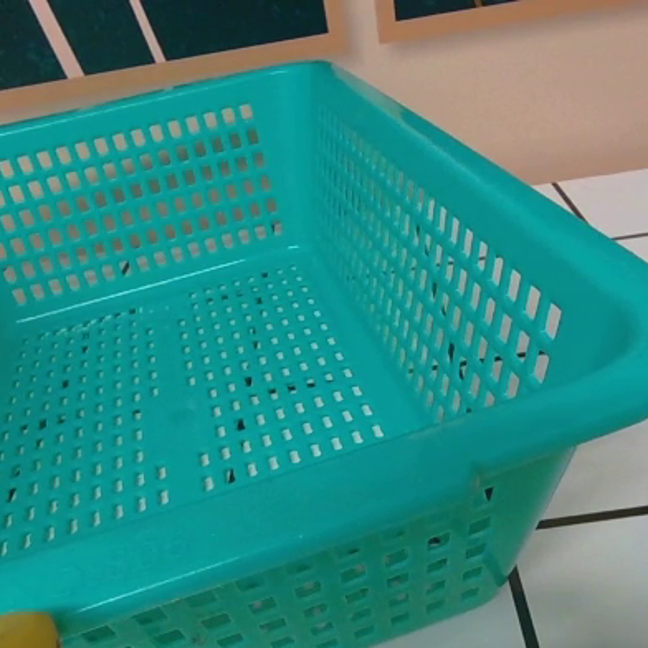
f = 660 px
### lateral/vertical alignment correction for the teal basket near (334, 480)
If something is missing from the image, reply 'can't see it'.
Shift it 0.8 cm to the left and 1.1 cm up.

